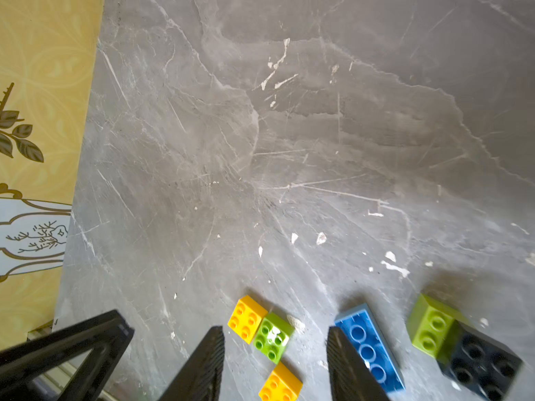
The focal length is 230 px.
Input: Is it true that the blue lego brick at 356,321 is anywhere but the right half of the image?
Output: no
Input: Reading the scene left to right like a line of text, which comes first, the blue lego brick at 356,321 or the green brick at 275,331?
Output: the green brick
